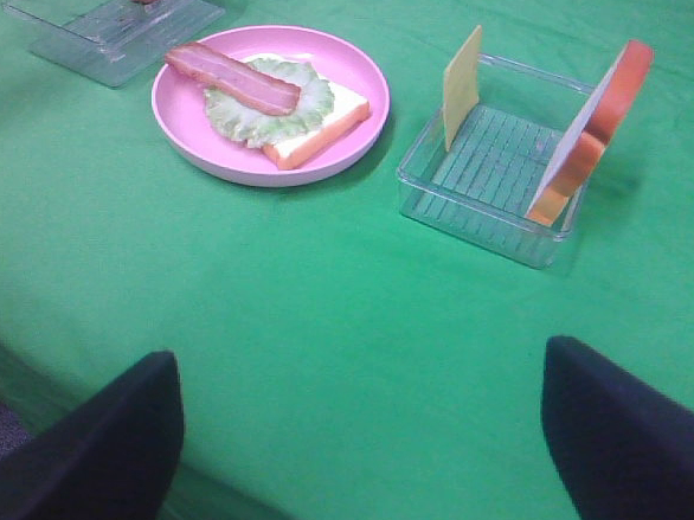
> Which is further off, point (352, 257) or point (540, 25)?
Ranking point (352, 257) and point (540, 25) by depth, the farther comes out as point (540, 25).
> As seen in the photo, which lies farther from the camera: point (203, 427) or point (117, 501)?
For point (203, 427) versus point (117, 501), the deeper object is point (203, 427).
> how far is it point (352, 257) to point (540, 25)
No need to be exact.
Straight-line distance, point (352, 257) to point (540, 25): 41 centimetres.
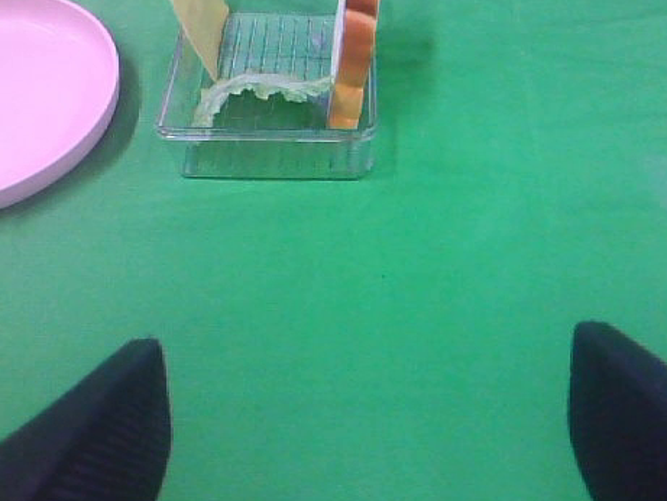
> Which is further off, point (336, 474) or point (591, 187)?
Ranking point (336, 474) and point (591, 187) by depth, the farther comes out as point (591, 187).
> As seen in the photo, which lies farther from the camera: point (379, 238) or point (209, 25)?
For point (379, 238) versus point (209, 25), the deeper object is point (209, 25).
> how far is it point (591, 187) to point (58, 435)
No need to be exact.
Straight-line distance, point (591, 187) to point (58, 435): 42 centimetres.
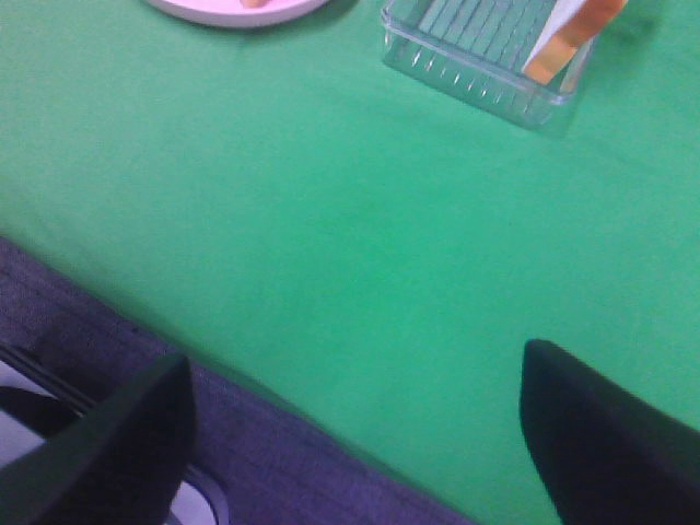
> Which is further off, point (671, 55) or point (680, 376)?
Ranking point (671, 55) and point (680, 376) by depth, the farther comes out as point (671, 55).
> how far is it point (443, 290) to point (680, 376)
No need to be exact.
Straight-line distance, point (443, 290) to point (680, 376): 15 centimetres.
